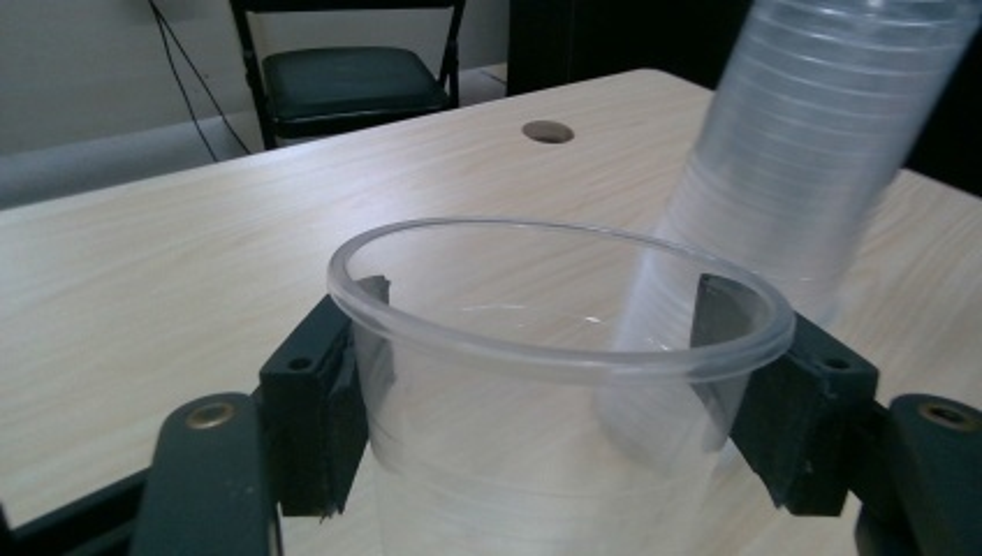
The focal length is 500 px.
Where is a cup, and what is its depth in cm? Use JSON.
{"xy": [550, 401], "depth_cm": 6.0}
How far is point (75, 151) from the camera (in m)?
1.18
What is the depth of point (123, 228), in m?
0.32
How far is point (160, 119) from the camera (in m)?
1.21
